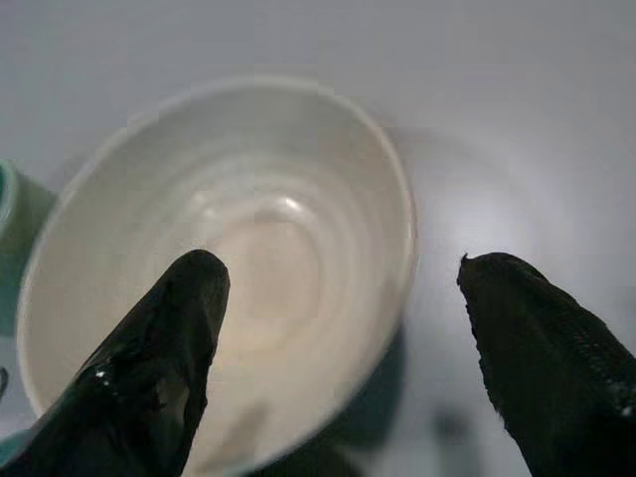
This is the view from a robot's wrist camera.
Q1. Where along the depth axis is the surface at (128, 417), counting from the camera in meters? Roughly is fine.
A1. Maybe 0.06 m.

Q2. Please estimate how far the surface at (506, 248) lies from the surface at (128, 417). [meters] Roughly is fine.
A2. About 0.15 m, straight-line.

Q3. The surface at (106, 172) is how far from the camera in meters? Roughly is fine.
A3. Its depth is about 0.18 m.

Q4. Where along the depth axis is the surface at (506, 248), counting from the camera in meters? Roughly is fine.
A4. Somewhere near 0.17 m.

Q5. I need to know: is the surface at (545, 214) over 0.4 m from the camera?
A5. No

